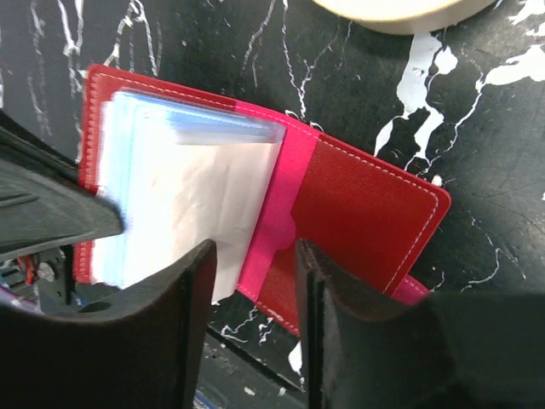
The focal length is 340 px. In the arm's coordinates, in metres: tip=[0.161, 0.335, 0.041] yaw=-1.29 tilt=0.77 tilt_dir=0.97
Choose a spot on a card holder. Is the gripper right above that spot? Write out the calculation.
Card holder: pixel (371, 215)
Spot straight below the gripper: (277, 231)
Offset right in the picture ≈ 0.045 m
Offset up in the picture ≈ 0.017 m
Picture right, in the arm's axes = (cos(yaw), sin(yaw)) = (cos(-1.29), sin(-1.29)) = (0.277, -0.961)
Picture up, in the arm's axes = (-sin(yaw), cos(yaw)) = (0.961, 0.277)
Move = offset right * picture right + offset up * picture up = 0.045 * (0.277, -0.961) + 0.017 * (0.961, 0.277) = (0.029, -0.039) m
New position = tip + move = (0.161, 0.335) + (0.029, -0.039) = (0.190, 0.296) m
Length of the move = sqrt(0.029^2 + (-0.039)^2) = 0.049 m
Lined up (within 0.02 m)? 0.049 >= 0.02, so no
